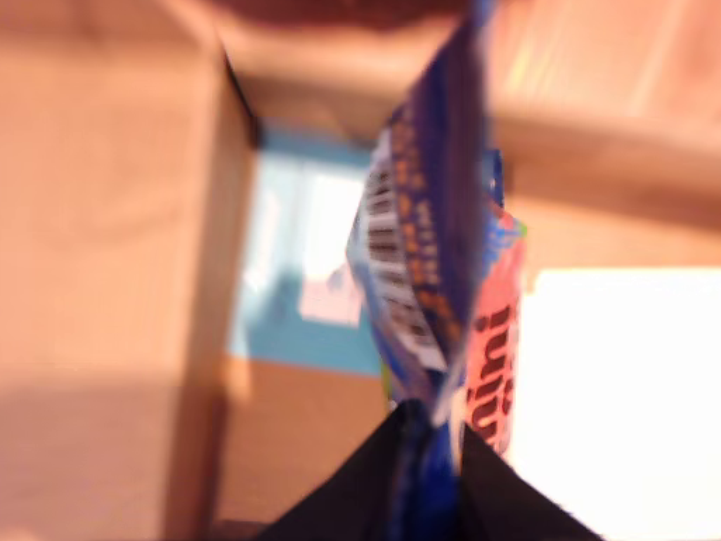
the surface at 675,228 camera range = 23.9cm
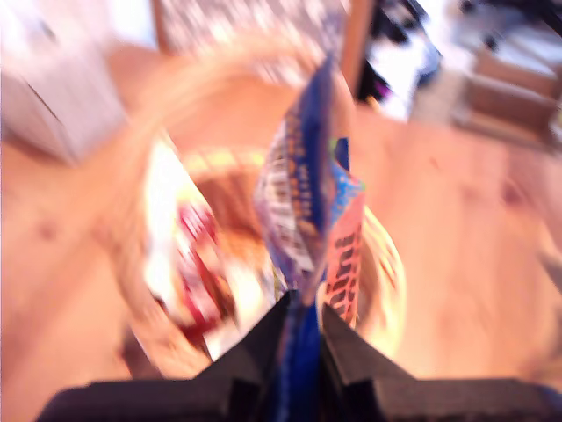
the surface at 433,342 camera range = 36.5cm
